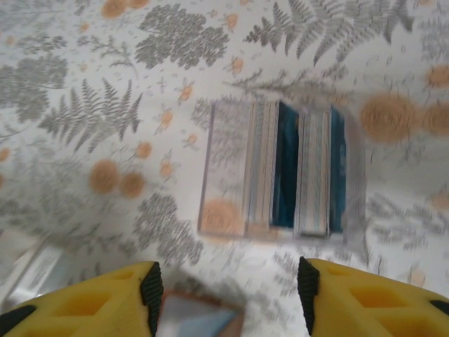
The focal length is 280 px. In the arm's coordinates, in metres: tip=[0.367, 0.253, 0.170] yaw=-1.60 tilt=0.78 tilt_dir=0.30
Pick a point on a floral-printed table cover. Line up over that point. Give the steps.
Floral-printed table cover: at (111, 83)
Spot straight below the gripper: (283, 259)
Offset right in the image: about -0.195 m
Offset up in the image: about 0.207 m
Image right, in the arm's axes = (cos(yaw), sin(yaw)) = (cos(-1.60), sin(-1.60)) = (-0.029, -1.000)
Image up, in the arm's axes = (-sin(yaw), cos(yaw)) = (1.000, -0.029)
Move = offset right * image right + offset up * image up = -0.195 * (-0.029, -1.000) + 0.207 * (1.000, -0.029) = (0.213, 0.189) m
New position = tip + move = (0.367, 0.253) + (0.213, 0.189) = (0.580, 0.442) m
Distance to move = sqrt(0.213^2 + 0.189^2) = 0.285 m
Lined up to begin with (within 0.02 m)? 0.285 >= 0.02, so no
